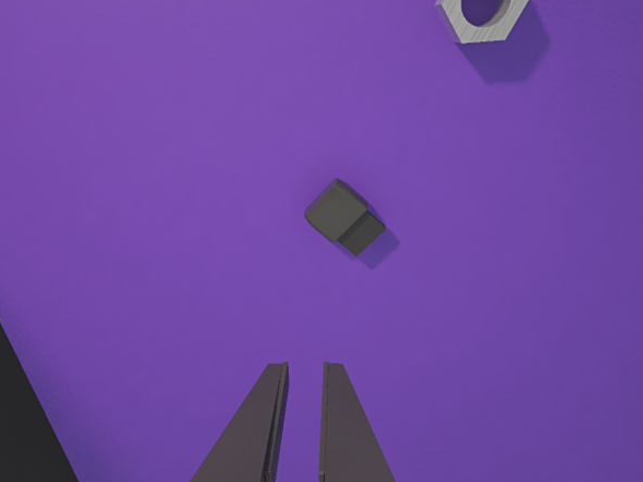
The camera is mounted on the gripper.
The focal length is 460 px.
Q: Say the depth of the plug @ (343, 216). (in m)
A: 0.240
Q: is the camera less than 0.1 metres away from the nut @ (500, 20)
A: No
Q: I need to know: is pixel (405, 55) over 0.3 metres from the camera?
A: No
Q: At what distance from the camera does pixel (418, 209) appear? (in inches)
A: 9.8
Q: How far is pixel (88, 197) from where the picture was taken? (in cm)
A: 25.6
